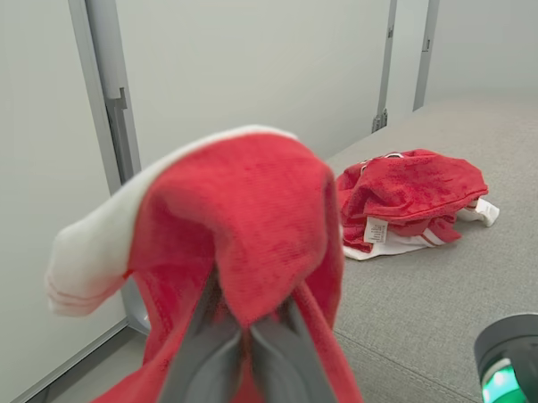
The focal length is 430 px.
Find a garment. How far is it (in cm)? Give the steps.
Location: (405, 190)
Opposite edges: (406, 151), (424, 247)
Span in pixels = √((424 − 406)² + (247 − 151)²) = 98 px
Actual span ≈ 11.1 cm
Distance from the camera = focal length × actual span ÷ span in pixels = 430 × 11.1 ÷ 98 = 48.7 cm
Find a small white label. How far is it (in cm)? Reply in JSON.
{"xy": [377, 226], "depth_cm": 49.1}
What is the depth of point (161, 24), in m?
0.713
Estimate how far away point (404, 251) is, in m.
0.494
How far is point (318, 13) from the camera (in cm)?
105.6
